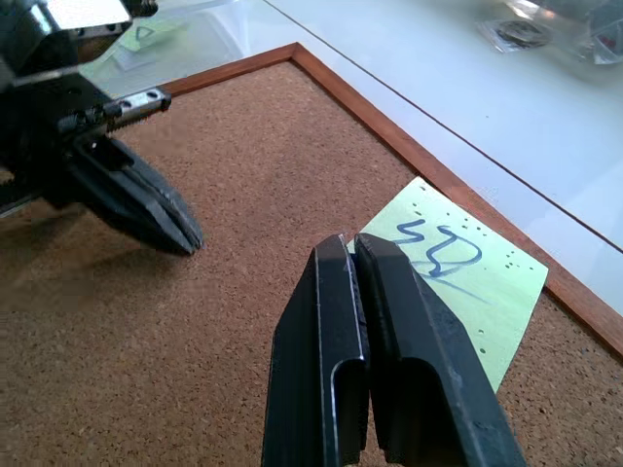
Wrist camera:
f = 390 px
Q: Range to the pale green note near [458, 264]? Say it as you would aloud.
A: Twenty centimetres.
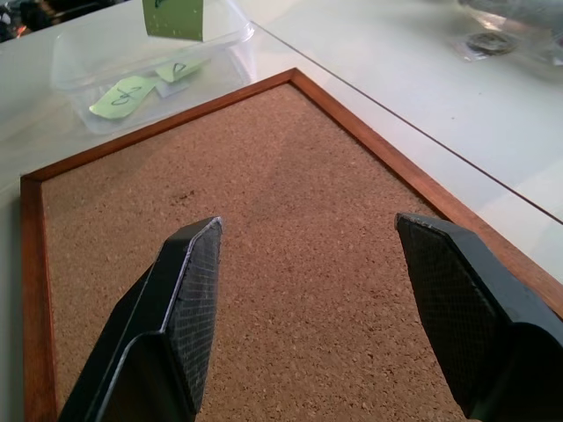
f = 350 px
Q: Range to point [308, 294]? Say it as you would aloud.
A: Twenty-two centimetres.
